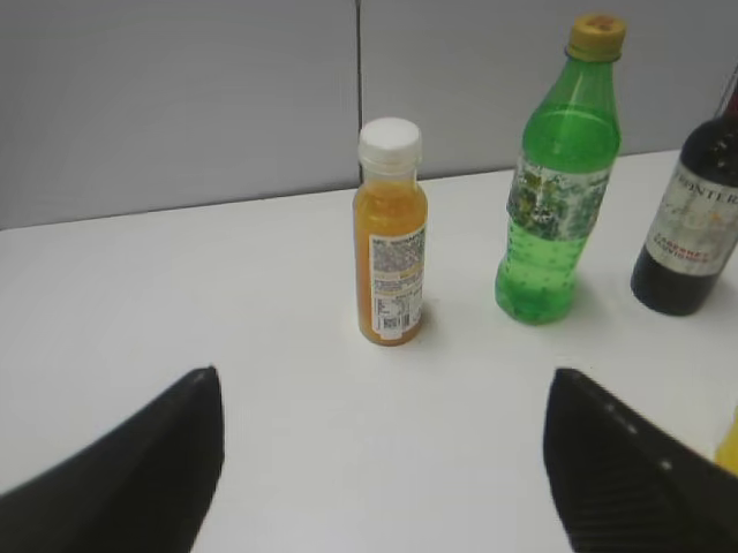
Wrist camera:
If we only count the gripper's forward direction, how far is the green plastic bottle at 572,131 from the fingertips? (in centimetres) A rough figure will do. roughly 25 cm
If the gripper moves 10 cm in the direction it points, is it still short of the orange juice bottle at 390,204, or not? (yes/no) yes
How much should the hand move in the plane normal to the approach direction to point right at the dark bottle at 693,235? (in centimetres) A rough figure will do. 22 cm right, then 5 cm down
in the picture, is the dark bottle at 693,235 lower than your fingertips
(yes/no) no
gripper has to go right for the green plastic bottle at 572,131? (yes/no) yes
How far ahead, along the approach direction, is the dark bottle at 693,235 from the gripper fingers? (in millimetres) roughly 287 mm
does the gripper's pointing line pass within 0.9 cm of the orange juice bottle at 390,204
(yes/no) no
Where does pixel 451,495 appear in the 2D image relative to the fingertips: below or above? below
